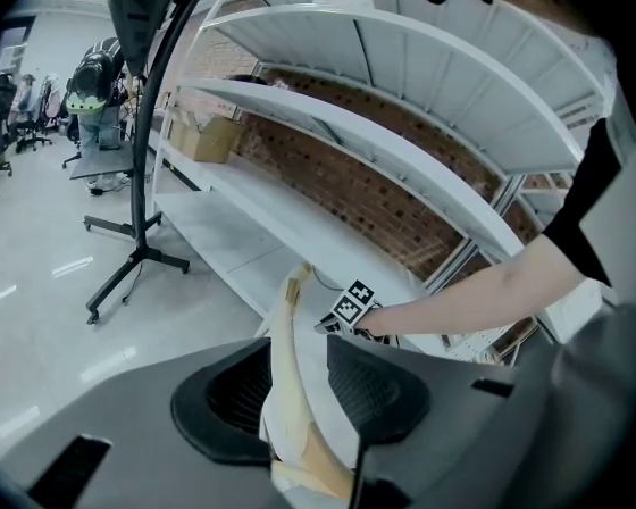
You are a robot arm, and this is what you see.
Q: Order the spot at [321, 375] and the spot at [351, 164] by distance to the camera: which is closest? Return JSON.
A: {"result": "spot at [321, 375]"}
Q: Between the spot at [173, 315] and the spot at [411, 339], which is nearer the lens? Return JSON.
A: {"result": "spot at [411, 339]"}
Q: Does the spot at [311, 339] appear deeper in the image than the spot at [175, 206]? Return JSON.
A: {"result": false}
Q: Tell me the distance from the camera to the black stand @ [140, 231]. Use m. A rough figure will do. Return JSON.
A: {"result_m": 0.62}
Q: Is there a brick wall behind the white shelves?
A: Yes, a brick wall is visible behind the white shelves.
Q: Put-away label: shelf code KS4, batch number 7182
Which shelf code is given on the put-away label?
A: The shelf code on the label is KS4.
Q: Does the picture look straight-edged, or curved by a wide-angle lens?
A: Curved by a wide-angle lens
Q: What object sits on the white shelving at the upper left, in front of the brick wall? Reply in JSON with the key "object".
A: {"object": "cardboard box"}
